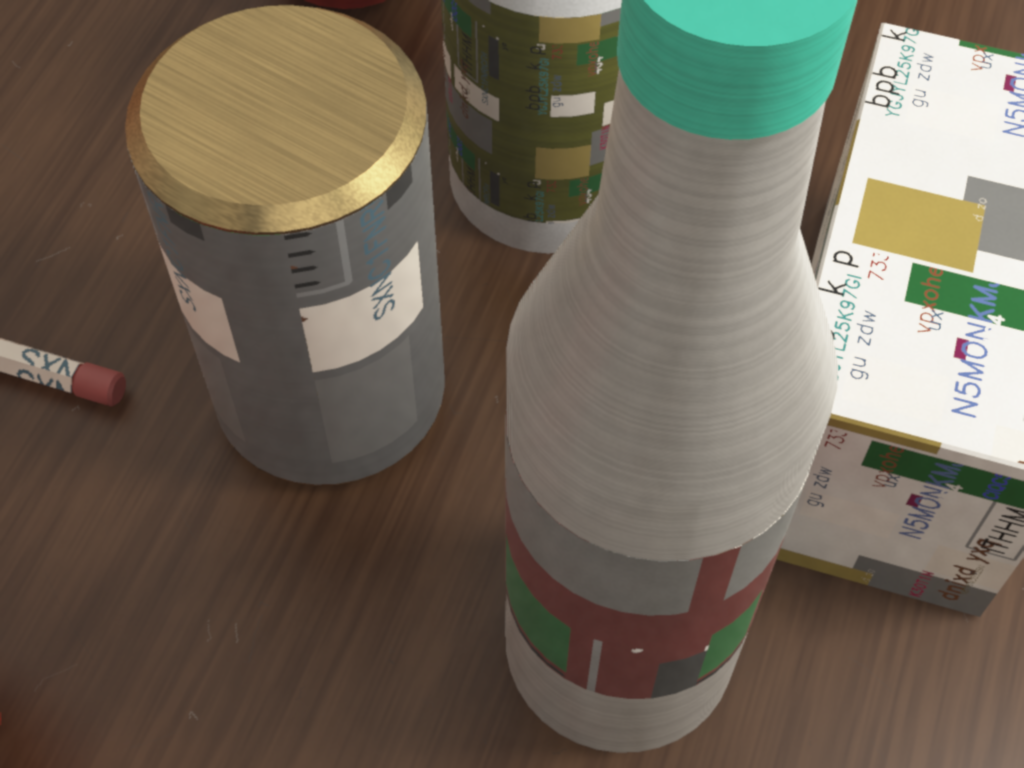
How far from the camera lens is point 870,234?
1.158 ft

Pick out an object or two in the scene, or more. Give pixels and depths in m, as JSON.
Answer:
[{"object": "can", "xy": [298, 235], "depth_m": 0.304}]

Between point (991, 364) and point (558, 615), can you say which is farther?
point (991, 364)

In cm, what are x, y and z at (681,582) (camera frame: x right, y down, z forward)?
(3.2, 3.8, 27.5)

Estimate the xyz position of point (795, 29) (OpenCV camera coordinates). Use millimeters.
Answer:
(35, -43, 177)

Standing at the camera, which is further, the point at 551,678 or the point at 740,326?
the point at 551,678

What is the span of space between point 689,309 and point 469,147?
21.2cm

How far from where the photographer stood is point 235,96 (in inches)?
12.45

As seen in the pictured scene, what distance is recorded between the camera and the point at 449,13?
15.21 inches

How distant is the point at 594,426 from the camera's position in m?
0.242

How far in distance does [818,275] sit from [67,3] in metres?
0.294

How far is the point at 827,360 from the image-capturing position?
251mm

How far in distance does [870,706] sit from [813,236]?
5.93 inches

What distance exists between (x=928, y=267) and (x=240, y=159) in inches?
6.46

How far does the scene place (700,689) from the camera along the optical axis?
13.30 inches

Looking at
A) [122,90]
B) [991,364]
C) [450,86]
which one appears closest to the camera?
[991,364]

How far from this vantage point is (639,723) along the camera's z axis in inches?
13.60

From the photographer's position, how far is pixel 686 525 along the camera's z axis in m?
0.254
